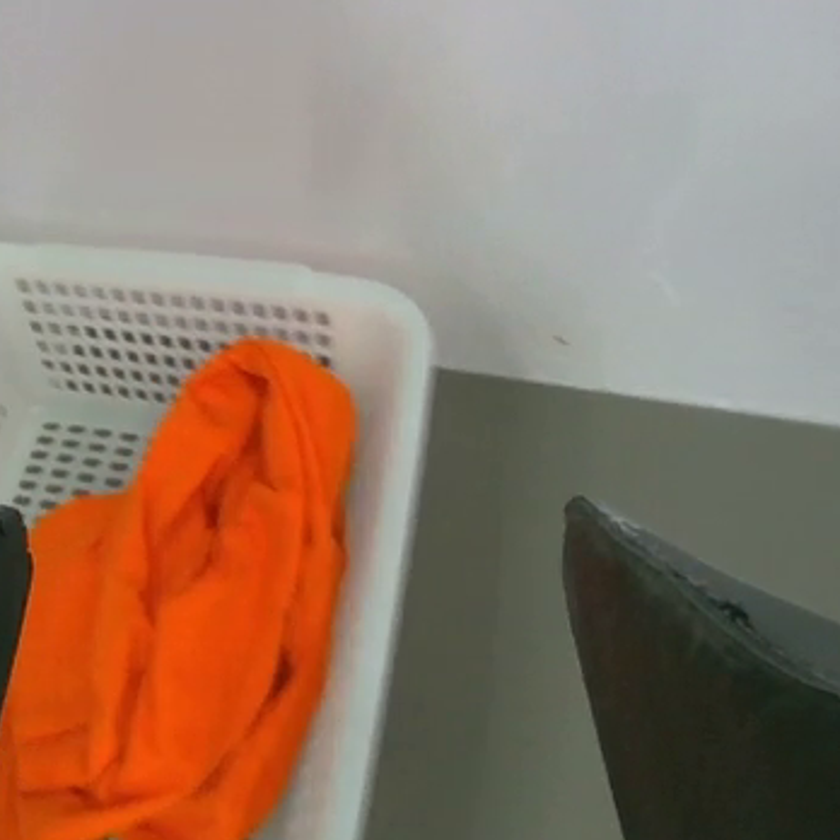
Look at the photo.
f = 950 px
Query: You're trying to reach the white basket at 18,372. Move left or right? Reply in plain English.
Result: Relative to the gripper, the white basket at 18,372 is on the left.
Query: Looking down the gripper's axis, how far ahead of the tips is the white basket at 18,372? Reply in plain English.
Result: The forward distance from the fingertips along the gripper's axis to the white basket at 18,372 is 26.6 cm.
